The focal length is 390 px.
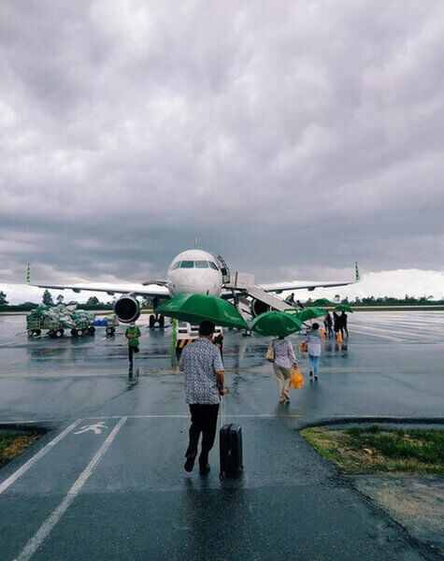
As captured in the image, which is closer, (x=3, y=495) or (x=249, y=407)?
(x=3, y=495)

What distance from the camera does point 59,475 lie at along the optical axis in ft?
18.4

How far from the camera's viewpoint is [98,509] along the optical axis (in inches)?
182

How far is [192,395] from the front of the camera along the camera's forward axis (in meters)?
5.79

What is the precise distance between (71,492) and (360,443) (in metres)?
4.63

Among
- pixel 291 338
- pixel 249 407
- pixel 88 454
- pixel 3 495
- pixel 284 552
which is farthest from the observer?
pixel 291 338

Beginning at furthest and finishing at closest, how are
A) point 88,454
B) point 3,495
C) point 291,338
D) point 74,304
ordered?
point 74,304
point 291,338
point 88,454
point 3,495

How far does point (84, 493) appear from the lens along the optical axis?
5039mm

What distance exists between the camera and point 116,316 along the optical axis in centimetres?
2859

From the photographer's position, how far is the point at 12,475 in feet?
18.4

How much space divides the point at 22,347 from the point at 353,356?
56.6ft

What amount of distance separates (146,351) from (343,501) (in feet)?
51.1

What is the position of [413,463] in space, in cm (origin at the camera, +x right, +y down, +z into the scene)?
(286, 272, 585)

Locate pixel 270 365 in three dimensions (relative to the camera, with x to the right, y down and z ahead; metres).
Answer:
(1.88, 3.27, 15.19)

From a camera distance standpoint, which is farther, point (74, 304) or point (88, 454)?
point (74, 304)

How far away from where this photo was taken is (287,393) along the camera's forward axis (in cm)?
966

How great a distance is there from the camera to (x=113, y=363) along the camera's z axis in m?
15.7

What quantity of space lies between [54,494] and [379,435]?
215 inches

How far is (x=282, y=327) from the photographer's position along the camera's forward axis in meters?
9.25

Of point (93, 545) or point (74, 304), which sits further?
point (74, 304)

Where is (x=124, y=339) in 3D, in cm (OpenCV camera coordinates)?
(-626, 382, 2527)

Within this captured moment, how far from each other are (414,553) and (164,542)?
238cm

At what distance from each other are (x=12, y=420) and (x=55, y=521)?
15.5 ft
